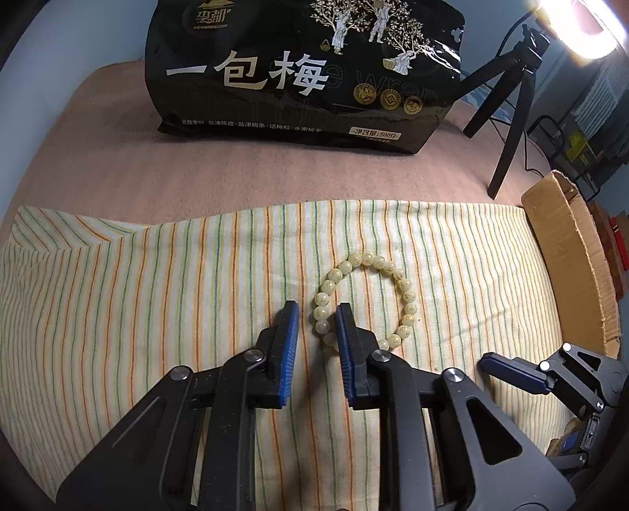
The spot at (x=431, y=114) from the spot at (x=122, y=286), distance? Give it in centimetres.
24.6 centimetres
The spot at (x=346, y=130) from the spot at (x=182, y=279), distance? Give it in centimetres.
15.1 centimetres
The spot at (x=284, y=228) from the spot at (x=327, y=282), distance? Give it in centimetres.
3.8 centimetres
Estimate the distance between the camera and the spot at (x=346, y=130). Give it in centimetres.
16.8 centimetres
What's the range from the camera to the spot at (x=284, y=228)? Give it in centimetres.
13.5 centimetres
